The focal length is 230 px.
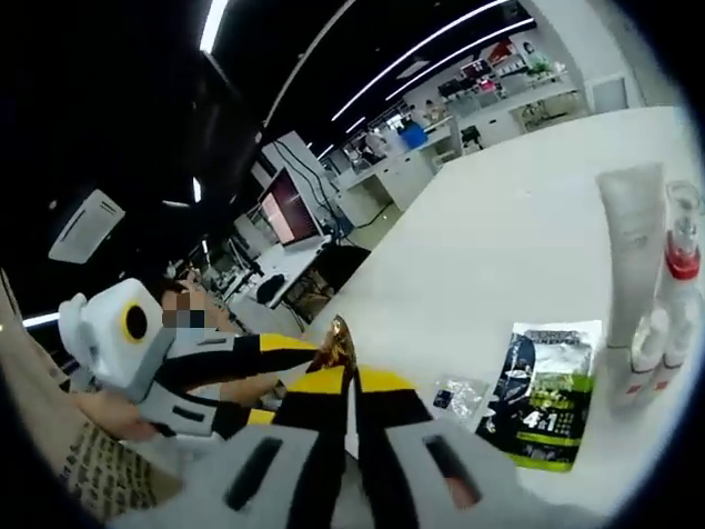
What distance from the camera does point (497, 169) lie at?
24.14 inches

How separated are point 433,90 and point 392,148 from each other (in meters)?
2.885

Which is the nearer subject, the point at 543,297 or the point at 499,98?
the point at 543,297

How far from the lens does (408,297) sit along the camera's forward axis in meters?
0.439

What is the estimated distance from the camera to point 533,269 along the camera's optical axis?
0.269 metres

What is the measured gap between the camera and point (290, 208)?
2.245 ft

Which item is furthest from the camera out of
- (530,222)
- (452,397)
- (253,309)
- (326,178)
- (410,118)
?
(410,118)

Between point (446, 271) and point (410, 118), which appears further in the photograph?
point (410, 118)

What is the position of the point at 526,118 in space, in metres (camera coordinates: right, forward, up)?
(2.892, 2.460, 2.408)

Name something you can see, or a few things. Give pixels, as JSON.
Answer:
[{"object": "small clear packet", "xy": [459, 396]}, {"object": "white tube", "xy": [633, 247]}, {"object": "red-collared bottle", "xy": [681, 265]}]

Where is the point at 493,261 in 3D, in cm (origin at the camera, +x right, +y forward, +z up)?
(24.1, 34.8, 0.4)

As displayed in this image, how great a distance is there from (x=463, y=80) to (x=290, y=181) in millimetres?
4851

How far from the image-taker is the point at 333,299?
647 millimetres

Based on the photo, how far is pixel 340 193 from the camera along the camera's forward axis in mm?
3747

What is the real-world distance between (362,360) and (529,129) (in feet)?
14.195

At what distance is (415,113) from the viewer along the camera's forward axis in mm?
4475

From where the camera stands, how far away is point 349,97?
13.846 ft

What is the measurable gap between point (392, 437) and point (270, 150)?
506.5cm
